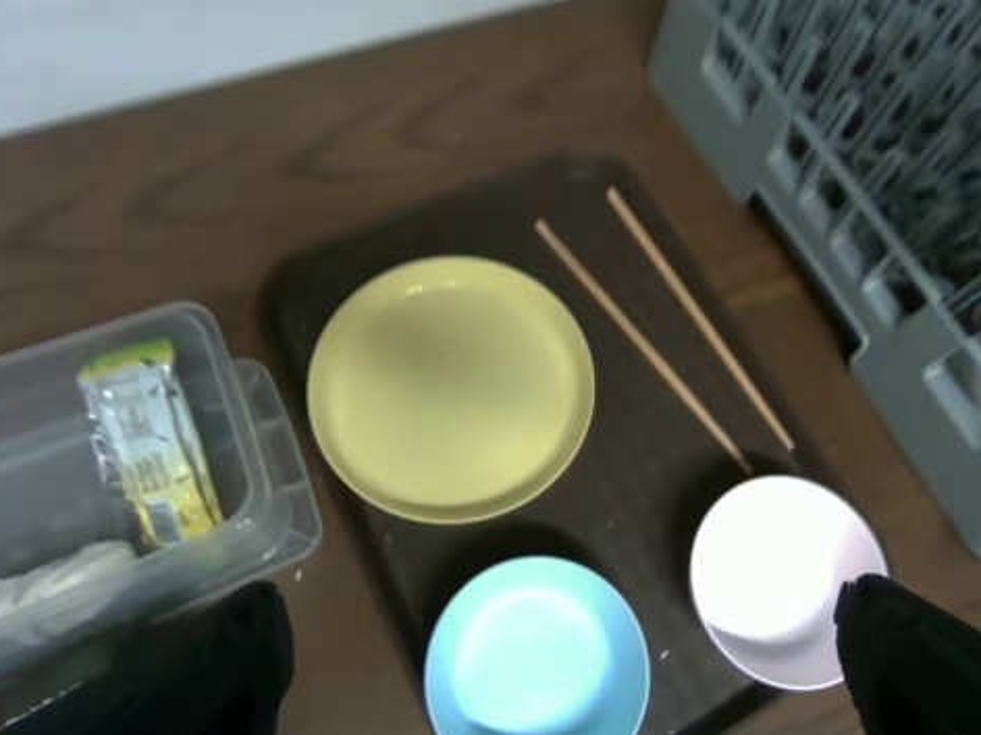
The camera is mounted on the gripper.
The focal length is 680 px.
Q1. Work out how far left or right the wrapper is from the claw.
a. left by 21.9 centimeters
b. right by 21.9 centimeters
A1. a.

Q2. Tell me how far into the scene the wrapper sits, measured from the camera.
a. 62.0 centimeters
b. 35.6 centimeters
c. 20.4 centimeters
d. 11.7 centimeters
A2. b.

